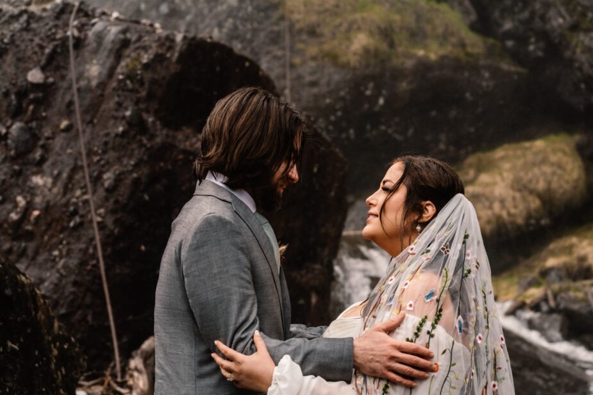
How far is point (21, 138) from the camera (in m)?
5.53
